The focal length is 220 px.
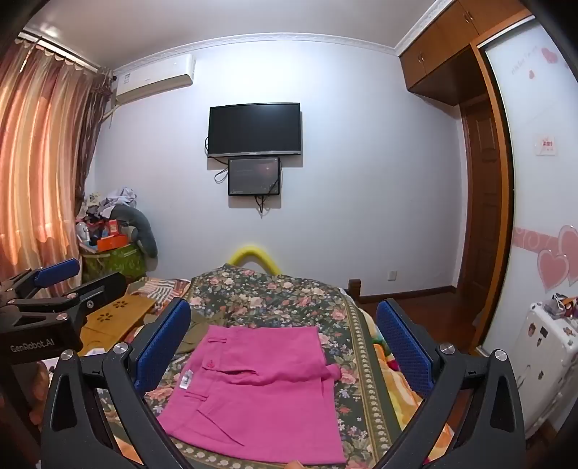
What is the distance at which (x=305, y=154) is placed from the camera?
1.654 metres

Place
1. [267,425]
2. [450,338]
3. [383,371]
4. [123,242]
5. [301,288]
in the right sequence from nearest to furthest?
[267,425]
[383,371]
[301,288]
[450,338]
[123,242]

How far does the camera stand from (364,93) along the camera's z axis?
1548 mm

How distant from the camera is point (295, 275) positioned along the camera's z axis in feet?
6.012

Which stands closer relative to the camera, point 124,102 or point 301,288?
point 301,288

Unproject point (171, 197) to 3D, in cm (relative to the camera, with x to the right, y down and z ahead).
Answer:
(-93.6, -35.0, 169.8)

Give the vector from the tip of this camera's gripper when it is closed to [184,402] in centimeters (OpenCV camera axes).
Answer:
(-18.4, 26.7, 17.4)

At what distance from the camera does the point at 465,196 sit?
5.444 ft

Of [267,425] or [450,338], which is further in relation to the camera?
[450,338]

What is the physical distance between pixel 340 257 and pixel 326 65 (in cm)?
170.3

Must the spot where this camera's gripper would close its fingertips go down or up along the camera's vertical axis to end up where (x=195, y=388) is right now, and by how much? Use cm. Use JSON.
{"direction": "down", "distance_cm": 26.3}

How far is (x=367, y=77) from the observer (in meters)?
1.512

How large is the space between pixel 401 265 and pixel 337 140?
1.236m

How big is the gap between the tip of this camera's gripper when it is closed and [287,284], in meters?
0.866

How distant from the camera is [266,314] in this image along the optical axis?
79.4 centimetres

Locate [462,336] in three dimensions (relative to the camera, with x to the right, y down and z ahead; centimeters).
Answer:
(137.6, 74.2, 116.5)

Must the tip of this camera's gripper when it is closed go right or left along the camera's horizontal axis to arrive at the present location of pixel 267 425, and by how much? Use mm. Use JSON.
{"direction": "left", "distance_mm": 27}

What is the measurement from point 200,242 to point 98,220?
1018mm

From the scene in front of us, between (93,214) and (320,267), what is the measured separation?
6.956ft

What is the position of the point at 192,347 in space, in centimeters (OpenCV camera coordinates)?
(-28.3, 34.2, 60.0)

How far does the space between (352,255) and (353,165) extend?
75.0 cm

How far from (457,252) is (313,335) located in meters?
2.149

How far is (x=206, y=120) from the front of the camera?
5.211 ft

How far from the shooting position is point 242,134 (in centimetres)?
155.3

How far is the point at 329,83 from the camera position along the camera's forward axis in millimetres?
1532

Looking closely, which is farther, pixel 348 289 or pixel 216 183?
pixel 216 183

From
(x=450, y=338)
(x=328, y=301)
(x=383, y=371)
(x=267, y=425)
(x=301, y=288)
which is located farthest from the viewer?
(x=450, y=338)
